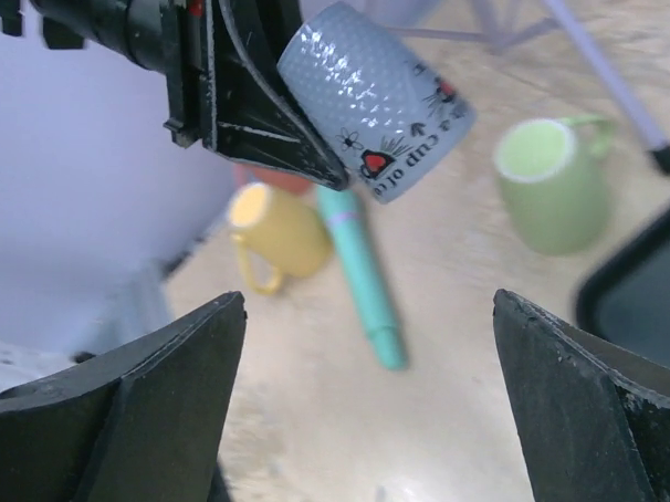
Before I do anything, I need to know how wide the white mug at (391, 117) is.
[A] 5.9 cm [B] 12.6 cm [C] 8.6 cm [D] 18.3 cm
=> [A] 5.9 cm
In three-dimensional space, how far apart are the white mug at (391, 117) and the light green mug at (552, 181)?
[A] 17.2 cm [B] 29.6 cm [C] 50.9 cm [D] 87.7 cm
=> [A] 17.2 cm
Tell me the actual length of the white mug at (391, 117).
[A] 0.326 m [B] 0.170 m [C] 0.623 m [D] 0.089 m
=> [D] 0.089 m
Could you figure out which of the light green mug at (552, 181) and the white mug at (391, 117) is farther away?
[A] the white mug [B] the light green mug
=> [B] the light green mug
